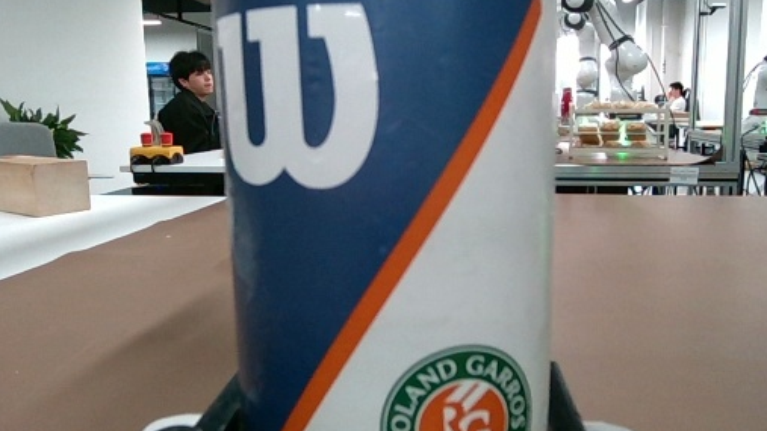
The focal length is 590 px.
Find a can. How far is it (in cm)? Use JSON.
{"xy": [389, 194], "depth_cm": 9.5}
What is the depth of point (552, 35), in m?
0.106
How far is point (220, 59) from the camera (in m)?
0.105
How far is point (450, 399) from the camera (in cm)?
10.2
